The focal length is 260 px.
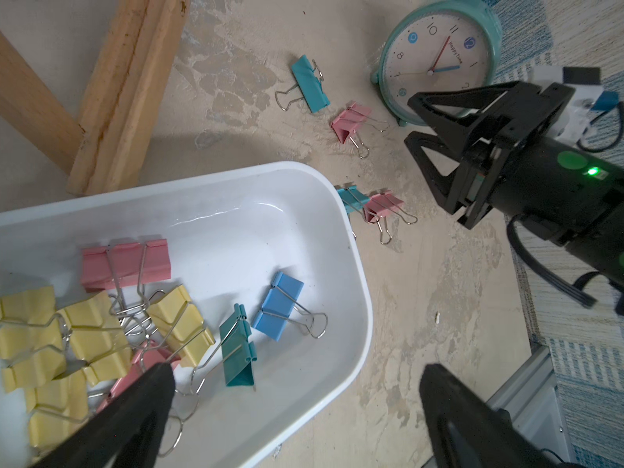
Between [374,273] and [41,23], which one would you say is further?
[374,273]

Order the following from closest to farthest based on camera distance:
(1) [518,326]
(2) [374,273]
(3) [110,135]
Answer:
(3) [110,135] → (2) [374,273] → (1) [518,326]

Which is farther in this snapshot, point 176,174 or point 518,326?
point 518,326

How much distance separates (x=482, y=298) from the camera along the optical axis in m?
0.436

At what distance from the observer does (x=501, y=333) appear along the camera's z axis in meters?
0.456

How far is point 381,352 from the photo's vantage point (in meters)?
0.306

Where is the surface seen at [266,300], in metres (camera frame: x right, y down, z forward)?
(-0.040, 0.053, 0.226)

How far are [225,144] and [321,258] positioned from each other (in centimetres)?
12.9

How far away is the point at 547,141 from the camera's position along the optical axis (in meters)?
0.191

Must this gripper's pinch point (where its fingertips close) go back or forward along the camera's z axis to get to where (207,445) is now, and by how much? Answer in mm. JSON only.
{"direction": "forward", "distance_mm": 78}

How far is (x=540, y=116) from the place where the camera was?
0.182 m

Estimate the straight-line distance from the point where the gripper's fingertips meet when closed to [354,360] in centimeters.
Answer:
12.3

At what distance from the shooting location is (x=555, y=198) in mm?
182

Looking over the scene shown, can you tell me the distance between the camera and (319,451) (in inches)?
9.91

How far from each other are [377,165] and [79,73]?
0.958 ft

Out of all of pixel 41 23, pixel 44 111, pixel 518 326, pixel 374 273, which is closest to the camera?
pixel 44 111

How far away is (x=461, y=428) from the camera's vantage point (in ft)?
0.273

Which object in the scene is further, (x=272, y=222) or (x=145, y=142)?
(x=272, y=222)

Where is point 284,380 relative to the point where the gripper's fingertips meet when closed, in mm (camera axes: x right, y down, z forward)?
(-19, 64, 120)

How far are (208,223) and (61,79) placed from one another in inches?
5.19

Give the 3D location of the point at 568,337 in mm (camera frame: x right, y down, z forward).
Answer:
(472, 179, 510)

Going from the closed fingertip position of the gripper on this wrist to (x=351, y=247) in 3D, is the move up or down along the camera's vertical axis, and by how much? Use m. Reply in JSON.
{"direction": "up", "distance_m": 0.038}

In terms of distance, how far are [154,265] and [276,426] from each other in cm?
13.0

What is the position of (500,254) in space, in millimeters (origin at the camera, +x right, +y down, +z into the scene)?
(336, 33, 485)

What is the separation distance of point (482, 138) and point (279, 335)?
0.220 metres

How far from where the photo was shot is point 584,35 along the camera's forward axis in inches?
16.79

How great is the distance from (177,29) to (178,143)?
0.073 meters
